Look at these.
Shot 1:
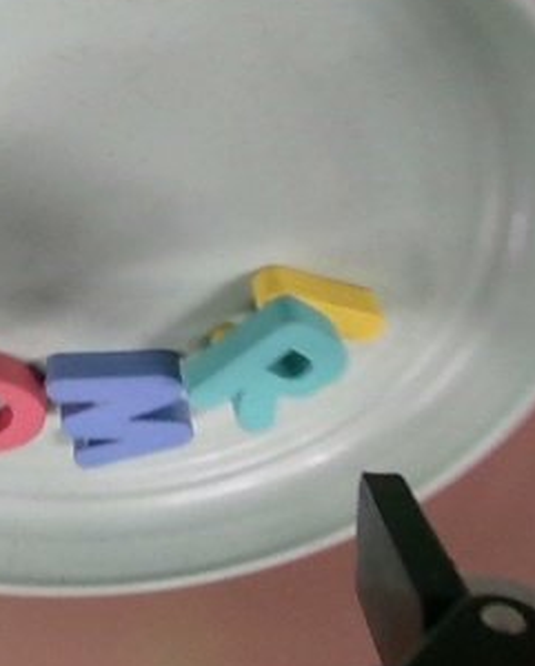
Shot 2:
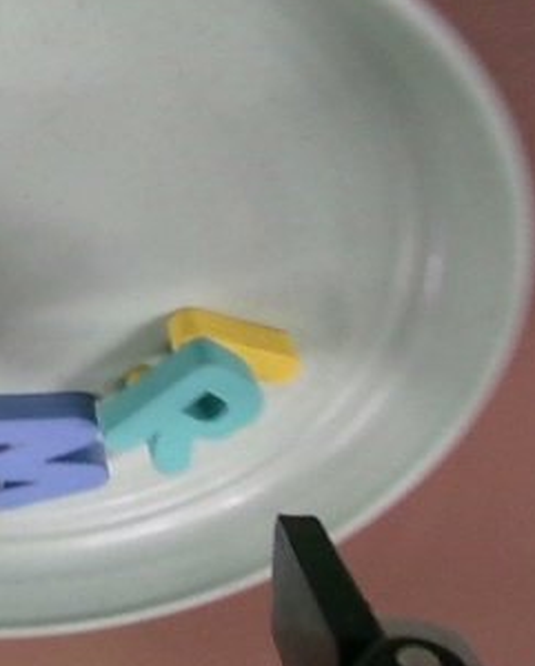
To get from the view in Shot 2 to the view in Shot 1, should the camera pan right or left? left
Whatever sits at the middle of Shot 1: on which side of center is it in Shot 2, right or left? left
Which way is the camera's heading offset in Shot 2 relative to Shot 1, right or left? right
